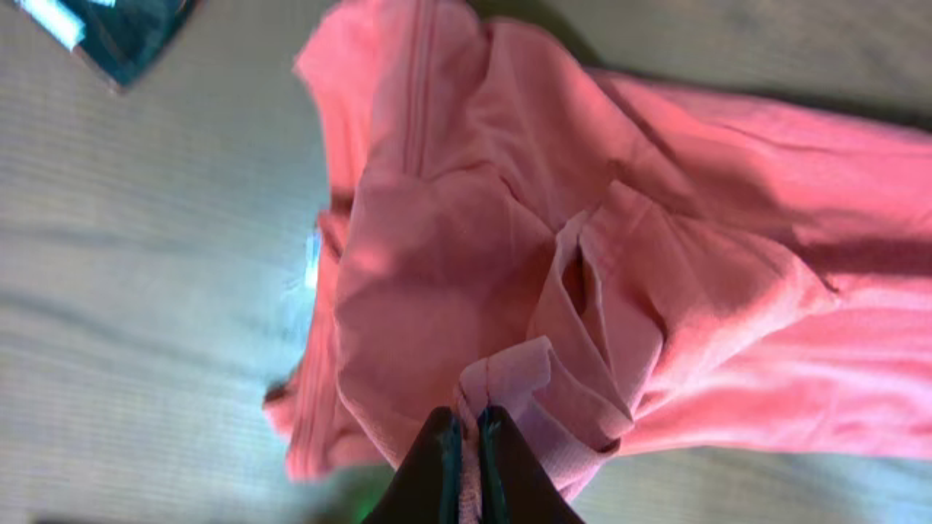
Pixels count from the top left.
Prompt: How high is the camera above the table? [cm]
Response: 25.9 centimetres.

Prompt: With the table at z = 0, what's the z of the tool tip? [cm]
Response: 17.7 centimetres.

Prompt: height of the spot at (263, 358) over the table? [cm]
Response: 0.0 centimetres.

